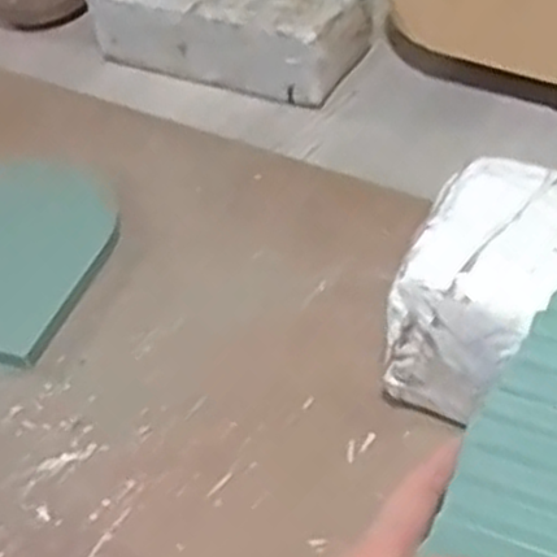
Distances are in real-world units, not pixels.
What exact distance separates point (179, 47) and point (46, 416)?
1.134 ft

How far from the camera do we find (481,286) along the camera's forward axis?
43.7cm

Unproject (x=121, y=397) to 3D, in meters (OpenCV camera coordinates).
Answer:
(-0.088, 0.067, 0.538)

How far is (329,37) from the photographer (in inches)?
27.79

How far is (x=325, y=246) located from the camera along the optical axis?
0.62m

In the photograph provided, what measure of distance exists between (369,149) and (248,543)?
328 millimetres

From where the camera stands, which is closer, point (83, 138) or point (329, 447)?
point (329, 447)

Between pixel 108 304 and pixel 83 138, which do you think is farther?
pixel 83 138

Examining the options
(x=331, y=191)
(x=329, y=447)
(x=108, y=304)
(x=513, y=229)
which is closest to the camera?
(x=513, y=229)

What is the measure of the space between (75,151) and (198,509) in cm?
33.5

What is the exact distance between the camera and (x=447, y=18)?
28.12 inches

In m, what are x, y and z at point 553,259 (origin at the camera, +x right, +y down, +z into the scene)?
(0.123, -0.008, 0.437)

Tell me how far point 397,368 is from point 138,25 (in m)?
0.40

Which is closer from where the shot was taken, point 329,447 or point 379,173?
point 329,447

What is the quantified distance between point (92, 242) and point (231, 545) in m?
0.24

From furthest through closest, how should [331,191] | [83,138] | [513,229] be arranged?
[83,138] → [331,191] → [513,229]

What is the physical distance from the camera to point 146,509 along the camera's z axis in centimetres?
48.2

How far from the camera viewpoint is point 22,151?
718 mm

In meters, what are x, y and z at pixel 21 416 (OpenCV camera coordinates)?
(-0.144, 0.077, 0.533)

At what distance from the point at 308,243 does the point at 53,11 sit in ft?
1.18

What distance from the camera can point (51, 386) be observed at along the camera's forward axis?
0.55 m

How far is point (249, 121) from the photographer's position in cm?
74.8

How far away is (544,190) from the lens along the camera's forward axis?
48.0 centimetres
